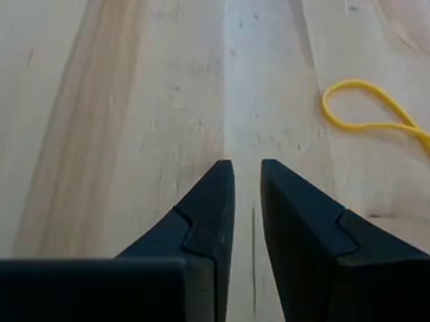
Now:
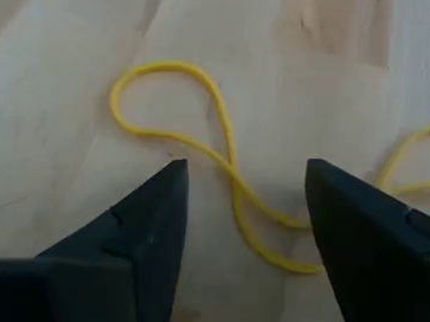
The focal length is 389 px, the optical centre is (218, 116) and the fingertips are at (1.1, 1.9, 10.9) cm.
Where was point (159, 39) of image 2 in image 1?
[324, 70]
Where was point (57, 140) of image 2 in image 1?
[306, 143]
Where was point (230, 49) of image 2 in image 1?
[371, 66]
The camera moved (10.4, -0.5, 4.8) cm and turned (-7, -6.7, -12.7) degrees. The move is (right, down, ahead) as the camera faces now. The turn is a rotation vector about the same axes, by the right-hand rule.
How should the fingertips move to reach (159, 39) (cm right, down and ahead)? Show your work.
In image 1: (324, 70)
Lens distortion: small
With the camera's turn undone = (324, 70) rotated by (7, 6.7, 12.7) degrees = (391, 50)
Parallax in x = 391 - 159 = 232 px
Pixels from centre = 391 - 218 = 173 px
Depth = (focal length * move right - pixels from centre * move ahead) / parallax = (389 * 10.4 - 173 * 4.8) / 232 = (4045.6 - 830.4) / 232 = 3215.2 / 232 = 13.9 cm
Right of the camera = (x - centre x) * depth / focal length = (159 - 218) * 13.9 / 389 = -2.1 cm
Down from the camera = (y - centre y) * depth / focal length = (39 - 116) * 13.9 / 389 = -2.8 cm
Offset = (right, down, depth) - fingertips = (-2.1, -2.8, 13.9) - (1.1, 1.9, 10.9) = (-3.2, -4.7, 3.0) cm
Between the fingers? no
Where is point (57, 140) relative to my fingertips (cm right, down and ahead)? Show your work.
In image 1: (306, 143)
Lens distortion: small
With the camera's turn undone = (306, 143) rotated by (7, 6.7, 12.7) degrees = (351, 120)
Parallax in x = 351 - 57 = 294 px
Pixels from centre = 351 - 218 = 133 px
Depth = (focal length * move right - pixels from centre * move ahead) / parallax = (389 * 10.4 - 133 * 4.8) / 294 = (4045.6 - 638.4) / 294 = 3407.2 / 294 = 11.6 cm
Right of the camera = (x - centre x) * depth / focal length = (57 - 218) * 11.6 / 389 = -4.8 cm
Down from the camera = (y - centre y) * depth / focal length = (140 - 116) * 11.6 / 389 = 0.7 cm
Offset = (right, down, depth) - fingertips = (-4.8, 0.7, 11.6) - (1.1, 1.9, 10.9) = (-5.9, -1.2, 0.7) cm
Between the fingers? no
